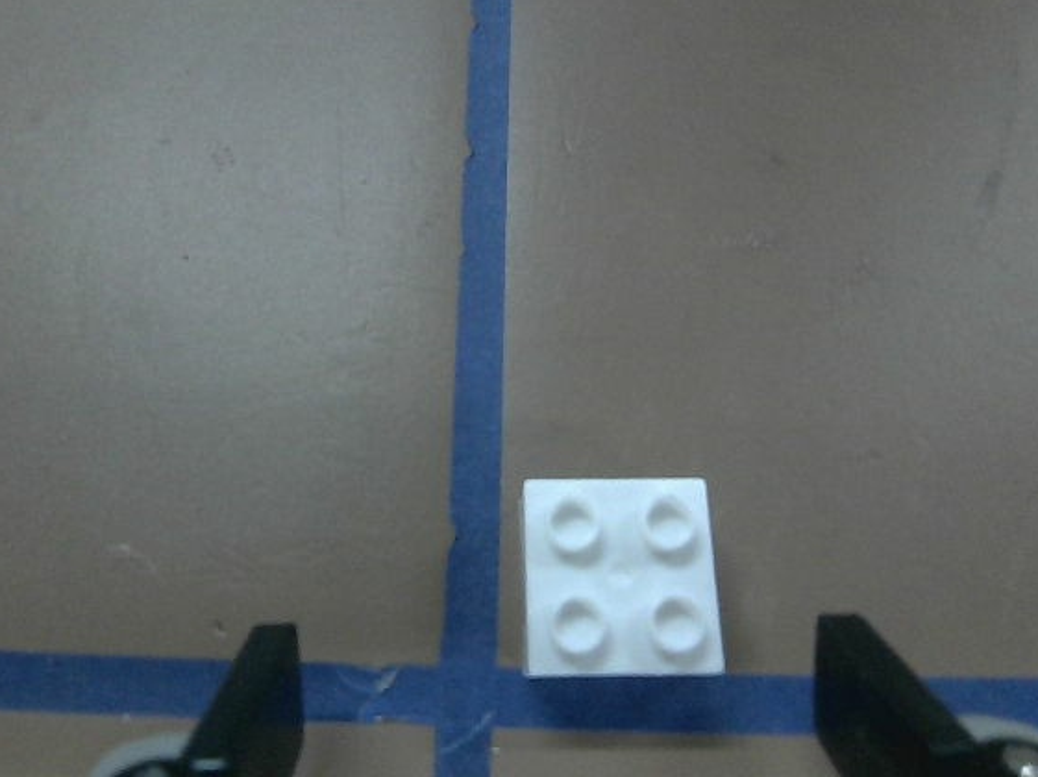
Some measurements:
Q1. 7.1 cm wide hole, the block pass or not
A1. yes

